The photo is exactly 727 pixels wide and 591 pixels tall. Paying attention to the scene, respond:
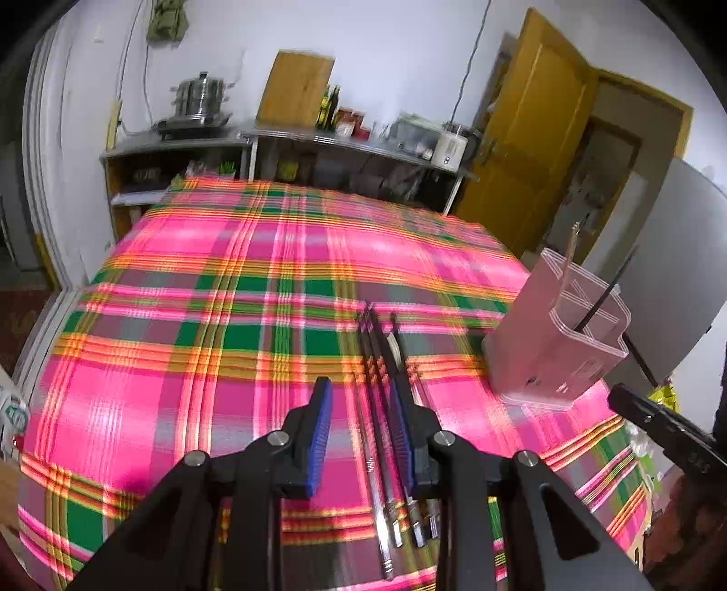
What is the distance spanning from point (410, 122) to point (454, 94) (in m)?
0.488

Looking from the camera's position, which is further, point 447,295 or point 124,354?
point 447,295

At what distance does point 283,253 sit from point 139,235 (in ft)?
0.765

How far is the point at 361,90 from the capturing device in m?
1.177

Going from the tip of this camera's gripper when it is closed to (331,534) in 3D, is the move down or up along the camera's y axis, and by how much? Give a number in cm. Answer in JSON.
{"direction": "down", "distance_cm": 11.4}

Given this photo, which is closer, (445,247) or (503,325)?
(503,325)

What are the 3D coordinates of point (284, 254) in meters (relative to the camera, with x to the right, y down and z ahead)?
(-0.096, -0.075, 0.346)

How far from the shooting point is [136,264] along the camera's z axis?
0.265m

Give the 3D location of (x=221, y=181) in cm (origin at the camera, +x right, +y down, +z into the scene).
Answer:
(-29.0, -27.6, 49.3)

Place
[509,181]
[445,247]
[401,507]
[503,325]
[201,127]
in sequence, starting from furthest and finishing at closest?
[509,181], [201,127], [445,247], [503,325], [401,507]

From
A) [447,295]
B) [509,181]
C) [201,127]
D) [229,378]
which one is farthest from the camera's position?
[509,181]

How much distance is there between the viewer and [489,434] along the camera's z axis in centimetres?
22.8

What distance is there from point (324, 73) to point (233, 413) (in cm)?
155.7

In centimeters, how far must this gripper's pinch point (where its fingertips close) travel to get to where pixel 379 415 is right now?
10.7

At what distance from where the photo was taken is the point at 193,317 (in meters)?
0.241

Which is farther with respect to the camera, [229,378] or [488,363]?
[488,363]

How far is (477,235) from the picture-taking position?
1.986ft

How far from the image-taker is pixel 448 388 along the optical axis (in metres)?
0.259

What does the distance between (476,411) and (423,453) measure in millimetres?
206

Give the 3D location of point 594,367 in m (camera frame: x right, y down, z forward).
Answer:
(0.258, 0.060, 0.221)

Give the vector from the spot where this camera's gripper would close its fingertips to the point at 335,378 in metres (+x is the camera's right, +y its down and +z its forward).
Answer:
(-0.020, 0.022, 0.108)

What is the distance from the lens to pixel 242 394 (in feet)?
0.668

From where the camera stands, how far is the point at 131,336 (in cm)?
20.1

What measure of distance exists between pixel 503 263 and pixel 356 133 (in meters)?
1.164

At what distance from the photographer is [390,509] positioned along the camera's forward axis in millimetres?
165

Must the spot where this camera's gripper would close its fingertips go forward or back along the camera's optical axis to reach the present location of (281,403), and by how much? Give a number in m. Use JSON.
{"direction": "forward", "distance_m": 0.078}

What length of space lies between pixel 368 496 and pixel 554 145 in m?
2.032
